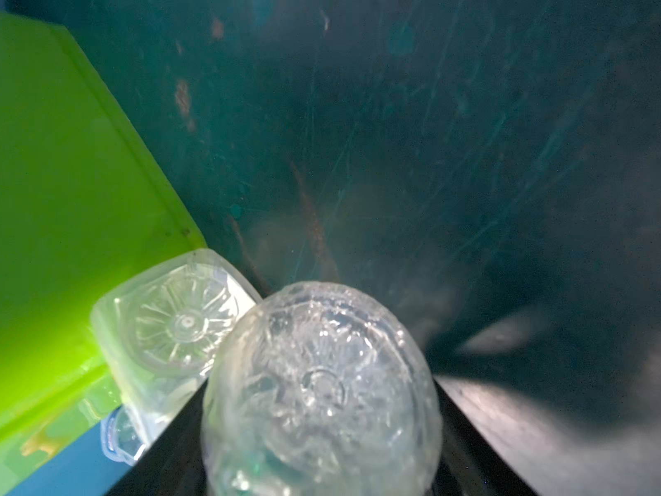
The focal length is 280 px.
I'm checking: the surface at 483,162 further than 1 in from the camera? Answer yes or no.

yes

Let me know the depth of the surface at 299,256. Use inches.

4.7 in

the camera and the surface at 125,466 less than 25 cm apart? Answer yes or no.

no

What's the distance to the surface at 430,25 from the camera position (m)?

0.068 m

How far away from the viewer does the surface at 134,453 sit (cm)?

24.3 cm

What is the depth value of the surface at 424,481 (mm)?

66 mm

